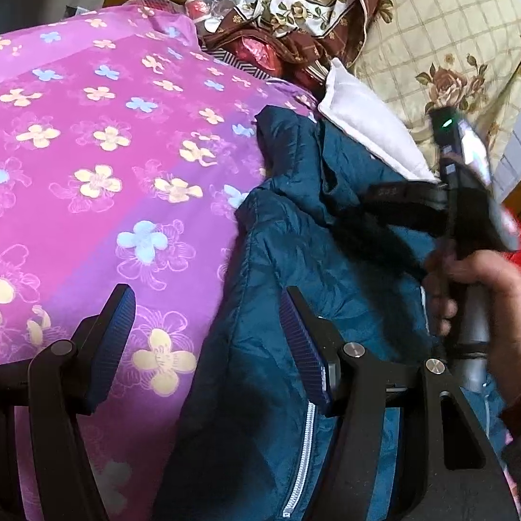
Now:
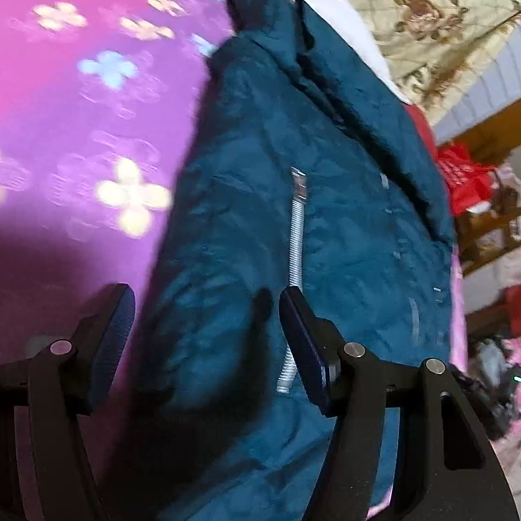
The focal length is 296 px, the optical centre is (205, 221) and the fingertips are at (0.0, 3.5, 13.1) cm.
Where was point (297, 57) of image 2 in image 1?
[320, 196]
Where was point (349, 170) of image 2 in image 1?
[374, 305]
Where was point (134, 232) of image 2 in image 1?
[163, 392]
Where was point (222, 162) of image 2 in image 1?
[241, 331]
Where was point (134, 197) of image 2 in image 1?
[164, 363]
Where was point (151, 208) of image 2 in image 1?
[178, 372]
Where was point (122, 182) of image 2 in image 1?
[154, 350]
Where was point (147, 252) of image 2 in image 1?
[173, 407]
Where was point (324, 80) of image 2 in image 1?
[347, 215]
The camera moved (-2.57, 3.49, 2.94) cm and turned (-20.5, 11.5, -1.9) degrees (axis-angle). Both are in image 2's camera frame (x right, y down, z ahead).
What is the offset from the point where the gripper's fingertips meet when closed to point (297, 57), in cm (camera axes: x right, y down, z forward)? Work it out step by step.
In image 1: (320, 196)
Lens distortion: too large to triangulate
Depth by eye ≈ 23.9 cm
Right of the camera ≈ 8.7 cm
Down from the camera ≈ -15.5 cm
Offset = (right, down, depth) − fingertips = (8.7, -15.5, 23.9) − (0.0, 3.5, 13.1) = (8.7, -19.0, 10.8) cm
Between the fingers? no
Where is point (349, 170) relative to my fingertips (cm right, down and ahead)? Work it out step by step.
In image 1: (374, 305)
Lens distortion: too large to triangulate
Depth by eye ≈ 24.8 cm
Right of the camera ≈ 13.3 cm
Down from the camera ≈ -4.8 cm
Offset = (right, down, depth) − fingertips = (13.3, -4.8, 24.8) − (0.0, 3.5, 13.1) = (13.3, -8.3, 11.7) cm
Between the fingers? no
